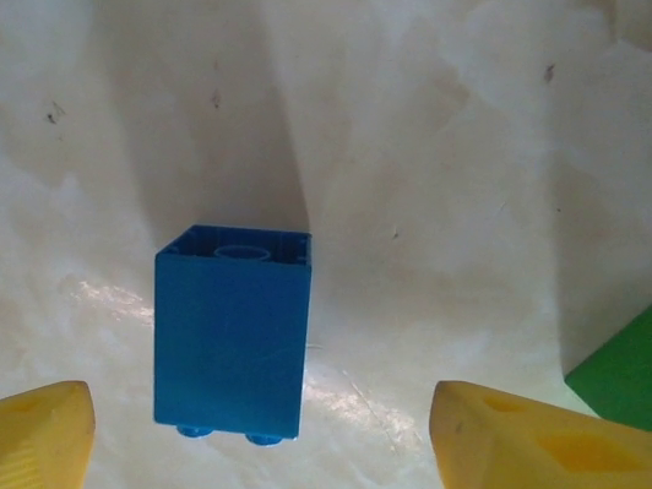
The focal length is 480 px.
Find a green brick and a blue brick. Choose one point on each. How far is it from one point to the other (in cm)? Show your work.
Green brick: at (612, 380), depth ≈ 11.3 cm
Blue brick: at (231, 291), depth ≈ 9.7 cm
Gap across the image ≈ 9.2 cm
Depth gap = 11.3 − 9.7 = 1.6 cm
Straight-line distance = √(gap across the image² + depth gap²) = √(9.2² + 1.6²) = 9.3 cm
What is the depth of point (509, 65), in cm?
11.3
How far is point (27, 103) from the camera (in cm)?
12.7
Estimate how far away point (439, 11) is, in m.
0.112
